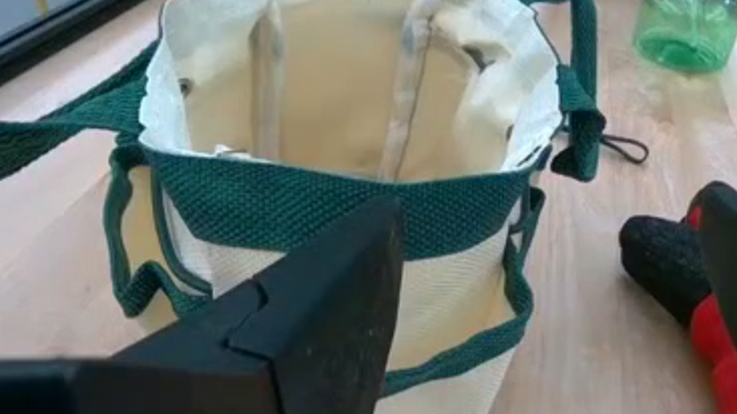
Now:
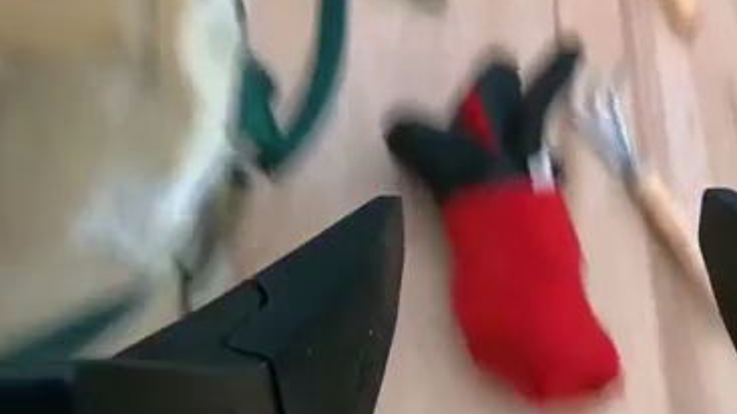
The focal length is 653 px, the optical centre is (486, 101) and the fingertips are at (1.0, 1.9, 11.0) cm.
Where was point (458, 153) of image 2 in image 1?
[693, 250]
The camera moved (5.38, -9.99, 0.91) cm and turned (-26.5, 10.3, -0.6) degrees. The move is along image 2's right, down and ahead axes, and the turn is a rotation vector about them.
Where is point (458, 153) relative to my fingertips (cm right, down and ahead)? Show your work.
Match in image 1: (693, 250)
Lens distortion: small
Corrected for the turn = (693, 250) rotated by (26.5, -10.3, 0.6) degrees = (568, -57)
Disparity in y = -57 − 153 = -210 px
Pixels from centre = -57 − 101 = -158 px
Depth = (focal length × move down − pixels from centre × move ahead) ÷ disparity = (653 × (-9.99) − (-158) × 0.91) ÷ (-210) = (-6523.47 − (-143.78)) ÷ (-210) = -6379.69 ÷ (-210) = 30.4 cm
Right of the camera = (x − centre x) × depth ÷ focal length = (458 − 486) × 30.4 ÷ 653 = -1.3 cm
Down from the camera = (y − centre y) × depth ÷ focal length = (153 − 101) × 30.4 ÷ 653 = 2.4 cm
Offset = (right, down, depth) − fingertips = (-1.3, 2.4, 30.4) − (1.0, 1.9, 11.0) = (-2.3, 0.5, 19.4) cm
If I closed now, would that point be between the fingertips? no
